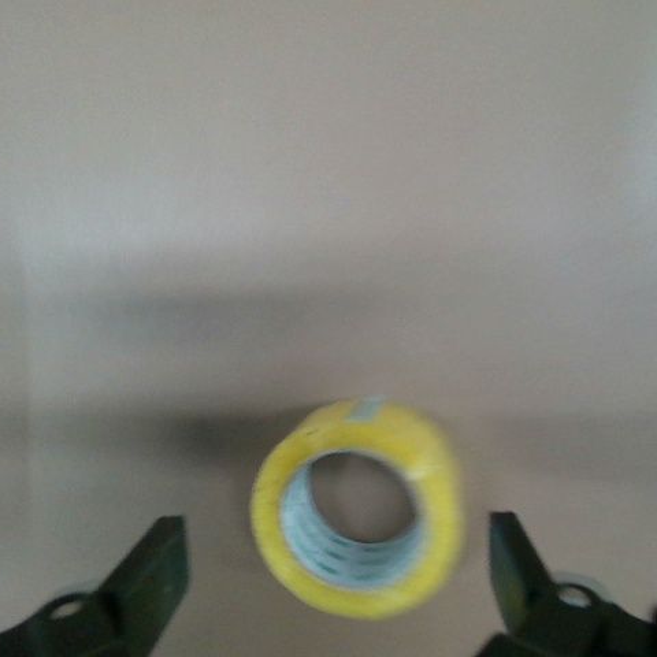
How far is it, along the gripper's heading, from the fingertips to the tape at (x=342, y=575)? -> About 11.8 cm
